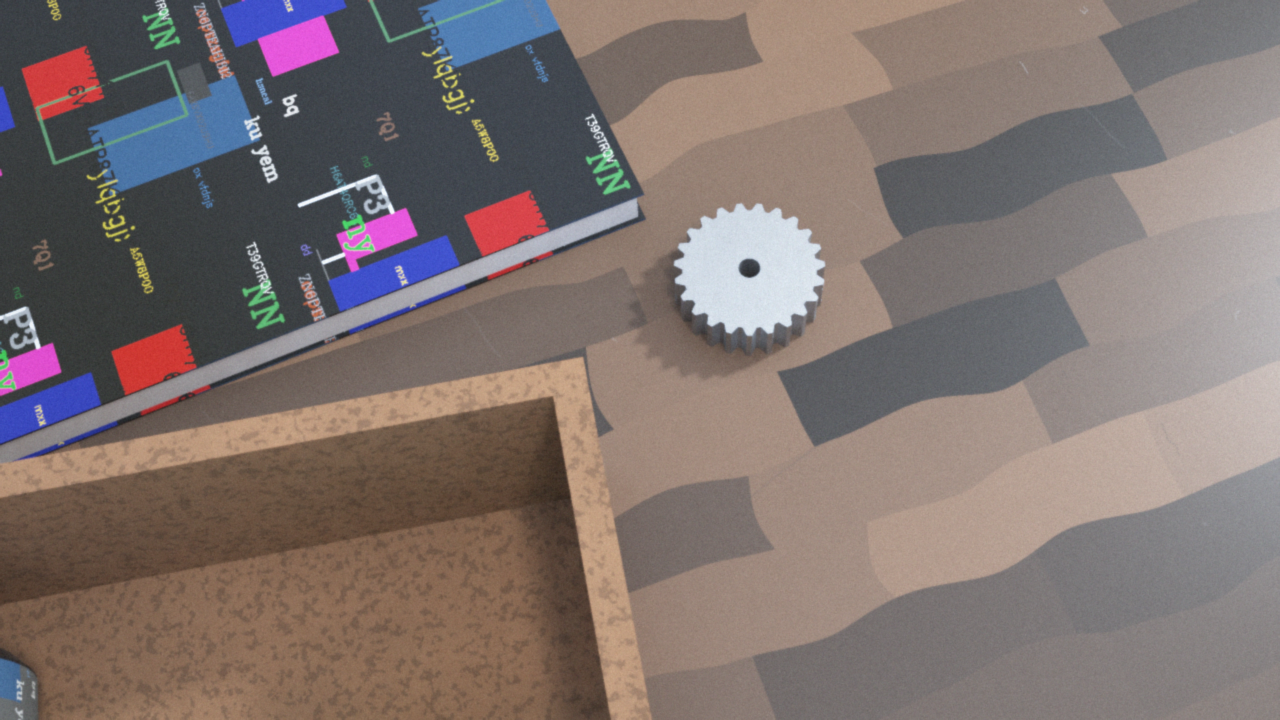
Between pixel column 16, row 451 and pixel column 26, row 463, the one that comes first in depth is pixel column 26, row 463.
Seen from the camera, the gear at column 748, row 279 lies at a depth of 48.4 centimetres.
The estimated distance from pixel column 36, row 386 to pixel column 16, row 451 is 2.1 centimetres.
